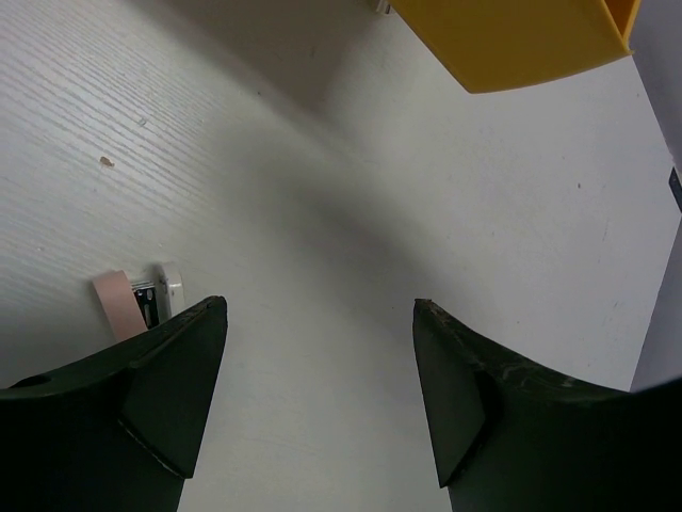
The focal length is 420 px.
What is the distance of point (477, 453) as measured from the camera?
3.24 inches

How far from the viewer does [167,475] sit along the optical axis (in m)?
0.10

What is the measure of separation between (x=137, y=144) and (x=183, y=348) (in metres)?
0.16

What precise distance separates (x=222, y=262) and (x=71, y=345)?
93mm

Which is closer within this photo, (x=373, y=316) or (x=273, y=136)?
(x=273, y=136)

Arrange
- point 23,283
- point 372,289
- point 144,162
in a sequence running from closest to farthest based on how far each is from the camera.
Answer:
point 23,283, point 144,162, point 372,289

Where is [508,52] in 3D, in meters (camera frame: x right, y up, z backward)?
(0.084, 0.099, -0.198)

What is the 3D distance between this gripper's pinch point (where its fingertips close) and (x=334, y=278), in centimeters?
16.7

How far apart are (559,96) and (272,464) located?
19.17 inches

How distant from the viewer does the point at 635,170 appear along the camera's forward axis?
62.6 cm

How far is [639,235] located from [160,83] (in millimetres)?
732

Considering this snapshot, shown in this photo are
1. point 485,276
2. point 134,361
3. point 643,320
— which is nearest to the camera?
point 134,361

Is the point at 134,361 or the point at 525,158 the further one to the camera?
the point at 525,158

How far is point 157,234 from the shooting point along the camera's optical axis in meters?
0.24

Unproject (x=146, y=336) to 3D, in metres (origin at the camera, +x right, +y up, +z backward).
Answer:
(-0.047, -0.019, -0.104)

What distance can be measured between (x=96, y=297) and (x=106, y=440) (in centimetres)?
17.7

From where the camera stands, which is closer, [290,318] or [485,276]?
[290,318]

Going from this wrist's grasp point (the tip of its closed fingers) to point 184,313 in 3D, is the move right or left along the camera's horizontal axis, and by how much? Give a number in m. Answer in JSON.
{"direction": "left", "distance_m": 0.039}

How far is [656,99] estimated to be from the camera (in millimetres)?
643

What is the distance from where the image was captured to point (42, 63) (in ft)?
0.66

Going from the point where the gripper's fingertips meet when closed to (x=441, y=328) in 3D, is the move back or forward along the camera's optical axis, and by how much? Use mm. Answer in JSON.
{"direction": "back", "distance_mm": 39}

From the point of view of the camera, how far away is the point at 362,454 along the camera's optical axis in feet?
1.17

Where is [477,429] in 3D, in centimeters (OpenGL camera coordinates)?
(2.8, -3.3, -8.1)

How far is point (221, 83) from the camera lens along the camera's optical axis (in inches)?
9.92

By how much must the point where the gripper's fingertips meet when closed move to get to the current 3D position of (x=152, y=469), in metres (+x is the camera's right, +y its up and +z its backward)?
(-0.034, -0.029, 0.058)

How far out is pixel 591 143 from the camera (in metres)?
0.53

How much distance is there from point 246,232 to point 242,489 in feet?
0.59
